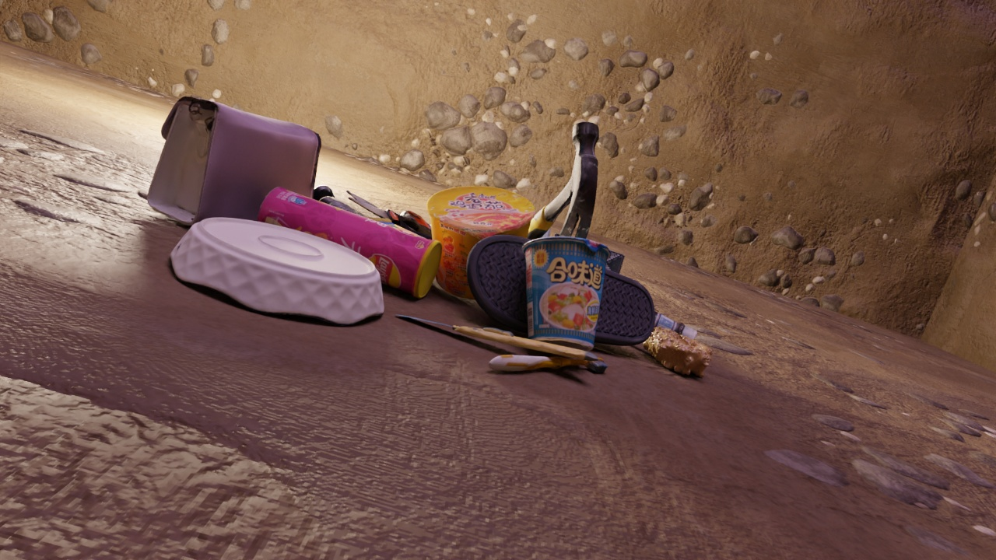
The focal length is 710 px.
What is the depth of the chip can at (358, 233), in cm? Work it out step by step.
Opposite edges: (260, 205), (437, 273)
Actual span parallel to the image plane ≈ 22.4 cm
Span in the image = √((437 - 260)² + (273 - 205)²) = 190 px
Depth = focal length · actual span / span in the image = 710 · 22.4 / 190 = 83.7 cm
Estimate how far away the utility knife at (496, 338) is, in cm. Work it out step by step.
Opposite edges: (397, 317), (598, 357)
Actual span parallel to the image plane ≈ 20.8 cm
Span in the image = √((598 - 397)² + (357 - 317)²) = 205 px
Depth = focal length · actual span / span in the image = 710 · 20.8 / 205 = 72.0 cm
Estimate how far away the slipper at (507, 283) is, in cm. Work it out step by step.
Opposite edges: (467, 262), (652, 331)
Actual span parallel to the image plane ≈ 24.4 cm
Span in the image = √((652 - 467)² + (331 - 262)²) = 197 px
Depth = focal length · actual span / span in the image = 710 · 24.4 / 197 = 87.9 cm
